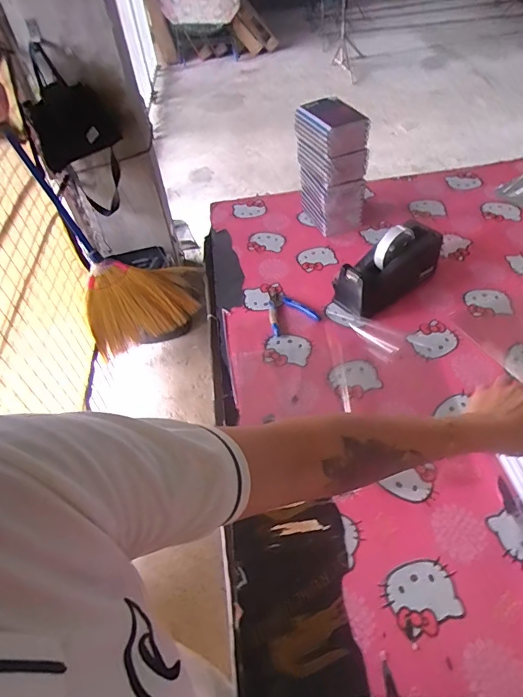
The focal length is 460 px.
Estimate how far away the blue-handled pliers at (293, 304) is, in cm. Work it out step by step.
Edges: (268, 317), (320, 317)
Real size parallel to the image plane ≈ 9.6 cm
Apparent size = 320 - 268 = 52 px
Depth = focal length * real size / apparent size = 460 * 9.6 / 52 = 84.9 cm
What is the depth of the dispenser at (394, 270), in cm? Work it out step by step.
Edges: (339, 308), (437, 231)
Real size parallel to the image plane ≈ 22.2 cm
Apparent size = sqrt((437 - 339)^2 + (308 - 231)^2) = 125 px
Depth = focal length * real size / apparent size = 460 * 22.2 / 125 = 81.7 cm
